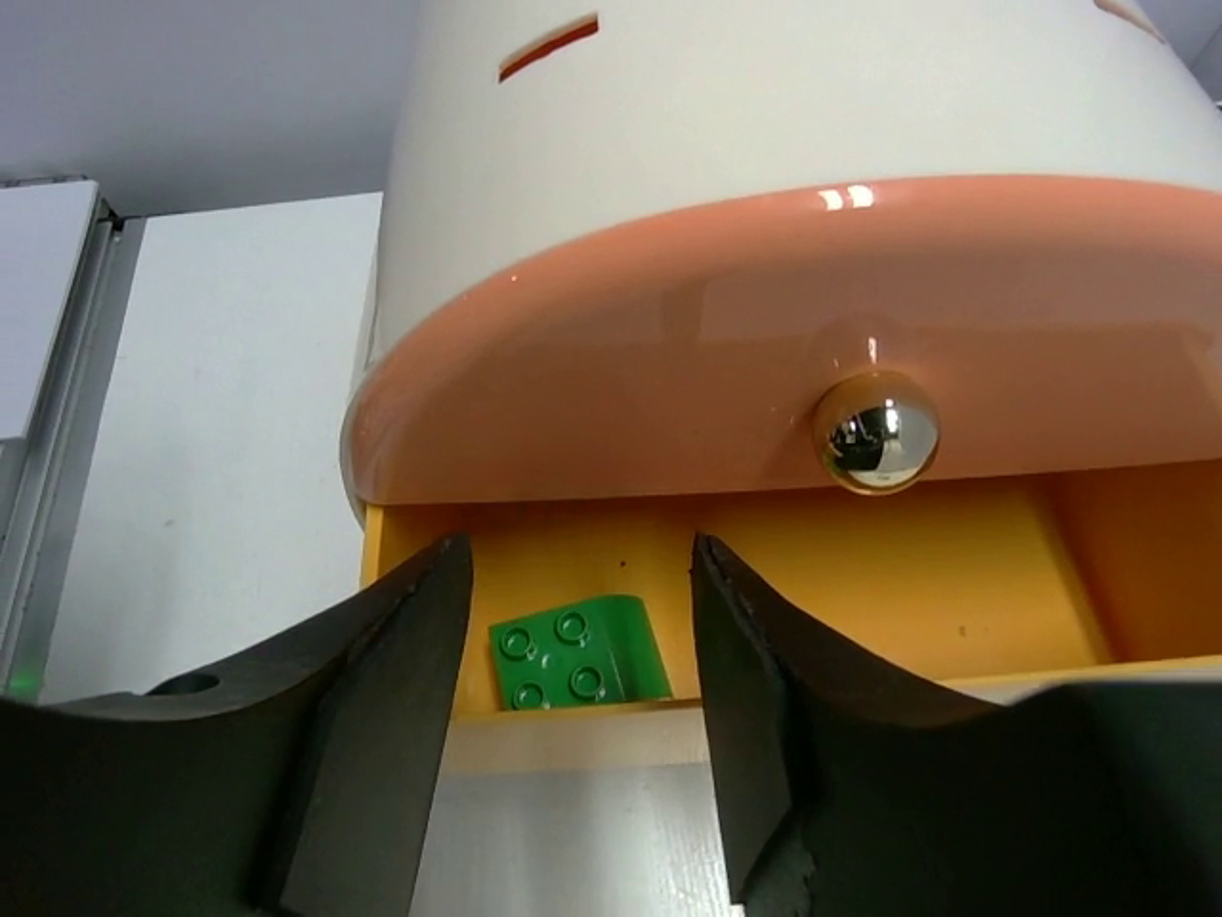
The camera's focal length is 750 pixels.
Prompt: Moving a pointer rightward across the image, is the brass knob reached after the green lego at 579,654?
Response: yes

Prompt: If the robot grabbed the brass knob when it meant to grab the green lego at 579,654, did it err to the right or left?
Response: right

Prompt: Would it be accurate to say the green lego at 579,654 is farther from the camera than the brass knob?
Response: yes

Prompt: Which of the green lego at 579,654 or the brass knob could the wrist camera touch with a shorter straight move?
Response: the brass knob

